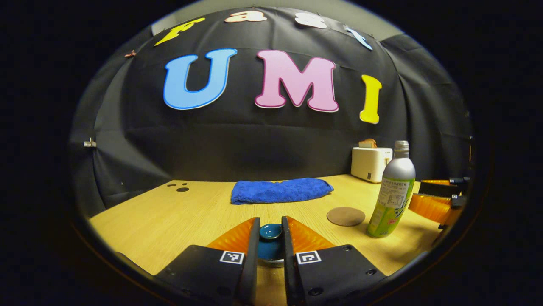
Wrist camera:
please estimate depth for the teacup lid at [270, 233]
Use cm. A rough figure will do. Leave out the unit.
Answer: 11
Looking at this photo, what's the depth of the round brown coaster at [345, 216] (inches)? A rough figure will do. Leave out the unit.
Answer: 10
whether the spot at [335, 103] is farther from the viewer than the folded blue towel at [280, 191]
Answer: Yes
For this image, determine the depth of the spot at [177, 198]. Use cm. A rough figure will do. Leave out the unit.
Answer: 36
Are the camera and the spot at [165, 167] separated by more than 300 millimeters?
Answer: Yes
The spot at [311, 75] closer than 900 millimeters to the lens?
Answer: Yes
